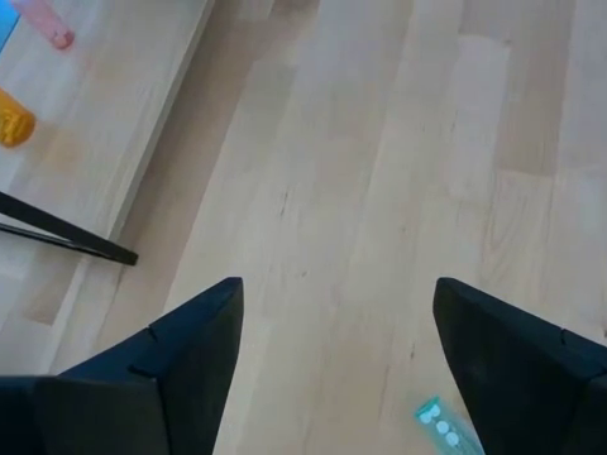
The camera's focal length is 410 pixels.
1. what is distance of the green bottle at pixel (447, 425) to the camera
27.5 cm
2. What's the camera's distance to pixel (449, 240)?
32.2 cm
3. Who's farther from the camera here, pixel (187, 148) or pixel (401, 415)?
pixel (187, 148)
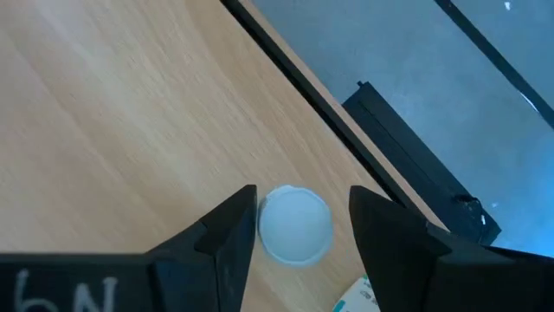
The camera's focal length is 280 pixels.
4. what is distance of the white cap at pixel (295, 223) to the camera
9.5 cm
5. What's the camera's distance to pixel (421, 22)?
123.6 cm
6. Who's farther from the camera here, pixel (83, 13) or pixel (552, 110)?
pixel (552, 110)
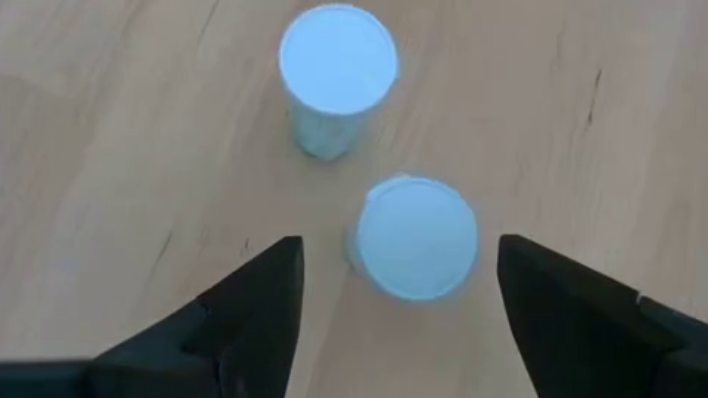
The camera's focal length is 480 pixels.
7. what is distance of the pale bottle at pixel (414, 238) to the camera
10.1 cm
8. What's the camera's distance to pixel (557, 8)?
17.8 cm
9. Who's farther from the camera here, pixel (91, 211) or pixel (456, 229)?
pixel (91, 211)
